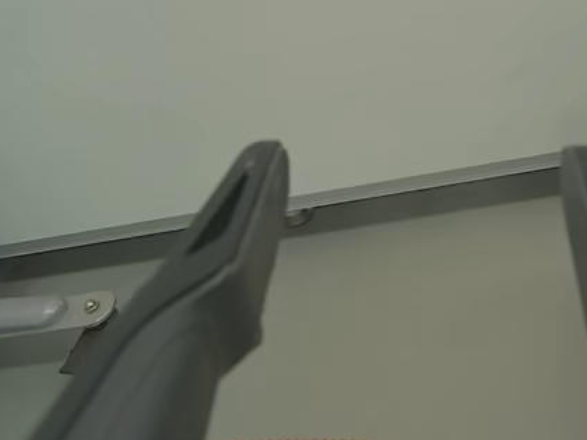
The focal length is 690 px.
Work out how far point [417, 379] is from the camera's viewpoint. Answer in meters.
about 0.656 m
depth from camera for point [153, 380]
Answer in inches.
about 3.0 in
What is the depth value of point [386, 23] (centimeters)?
about 62.9 cm
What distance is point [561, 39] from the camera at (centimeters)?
about 61.2 cm
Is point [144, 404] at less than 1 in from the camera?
nope
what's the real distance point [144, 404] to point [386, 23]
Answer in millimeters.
about 600 mm
